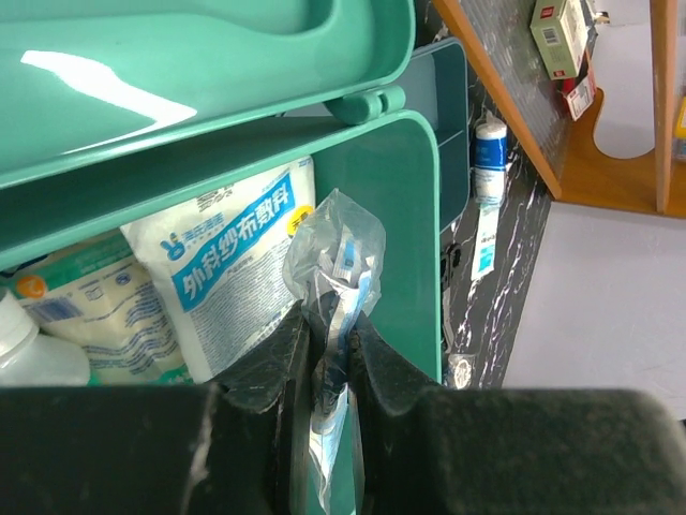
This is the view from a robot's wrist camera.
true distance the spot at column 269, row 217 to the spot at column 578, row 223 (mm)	694
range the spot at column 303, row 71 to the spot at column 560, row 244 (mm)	728
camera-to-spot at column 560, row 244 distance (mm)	727
